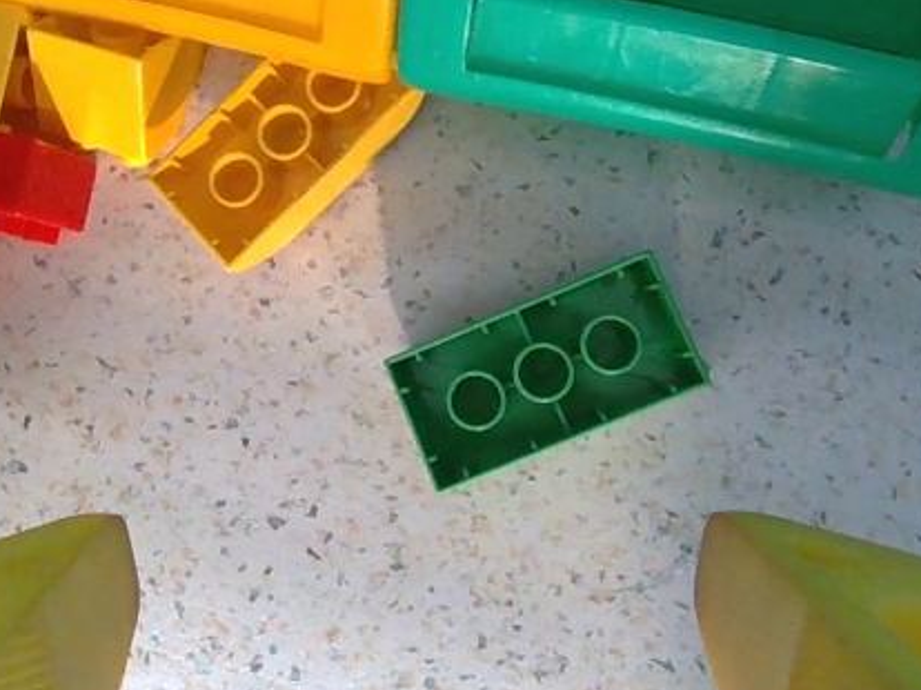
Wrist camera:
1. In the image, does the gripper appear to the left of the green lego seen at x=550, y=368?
Yes.
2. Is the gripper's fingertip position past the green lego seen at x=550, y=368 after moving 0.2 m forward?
Yes.
